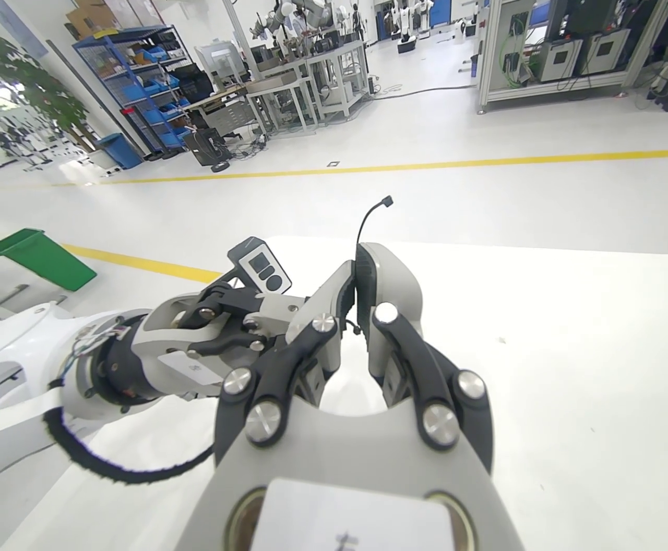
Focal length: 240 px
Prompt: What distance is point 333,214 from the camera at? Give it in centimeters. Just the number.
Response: 188

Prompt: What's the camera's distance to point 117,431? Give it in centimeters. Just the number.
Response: 33

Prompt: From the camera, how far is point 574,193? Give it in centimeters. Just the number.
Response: 144

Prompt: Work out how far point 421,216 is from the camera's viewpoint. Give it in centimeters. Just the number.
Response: 163

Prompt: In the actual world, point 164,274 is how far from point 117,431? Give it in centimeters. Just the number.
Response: 187

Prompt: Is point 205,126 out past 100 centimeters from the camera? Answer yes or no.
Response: Yes

